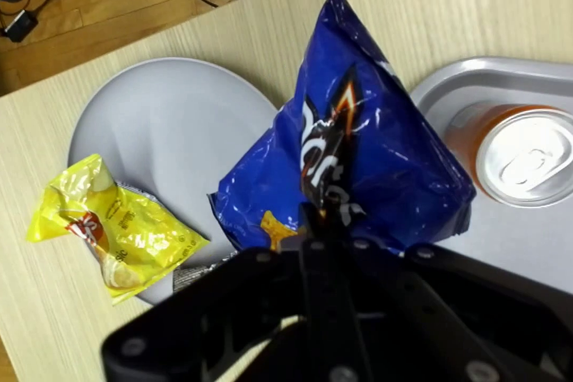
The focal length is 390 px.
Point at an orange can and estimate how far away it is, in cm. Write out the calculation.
Position in the image: (530, 154)
Edge pixels: (510, 204), (516, 104)
Span in pixels = √((516 − 510)² + (204 − 104)²) = 100 px
True span ≈ 5.5 cm
Distance = focal length × true span ÷ span in pixels = 390 × 5.5 ÷ 100 = 21.4 cm
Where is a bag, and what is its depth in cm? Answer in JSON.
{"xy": [392, 174], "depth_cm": 14.4}
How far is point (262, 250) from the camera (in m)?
0.123
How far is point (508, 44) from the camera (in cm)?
29.5
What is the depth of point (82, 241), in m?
0.458
